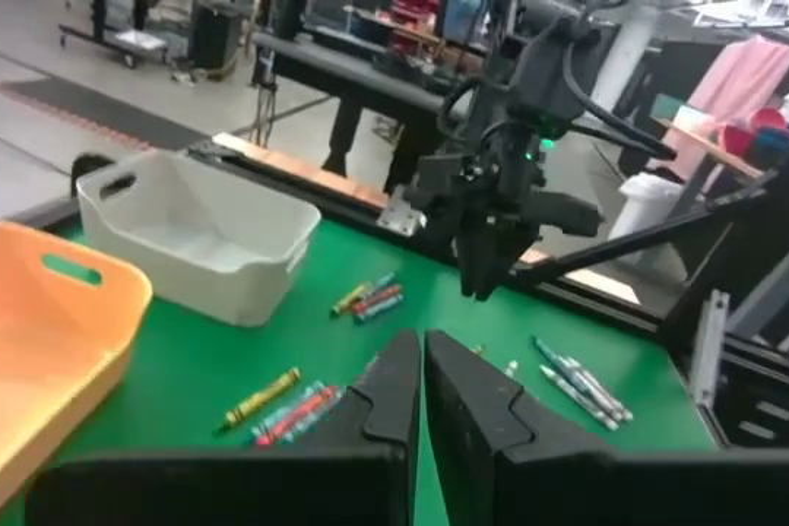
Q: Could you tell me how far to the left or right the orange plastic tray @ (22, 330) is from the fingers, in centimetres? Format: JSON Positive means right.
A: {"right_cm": -27.8}
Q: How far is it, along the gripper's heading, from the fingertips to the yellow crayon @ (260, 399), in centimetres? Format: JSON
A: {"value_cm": 21.1}
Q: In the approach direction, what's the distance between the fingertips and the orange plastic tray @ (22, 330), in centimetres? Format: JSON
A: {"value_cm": 21.5}
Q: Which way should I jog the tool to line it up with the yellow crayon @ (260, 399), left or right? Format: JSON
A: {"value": "left"}
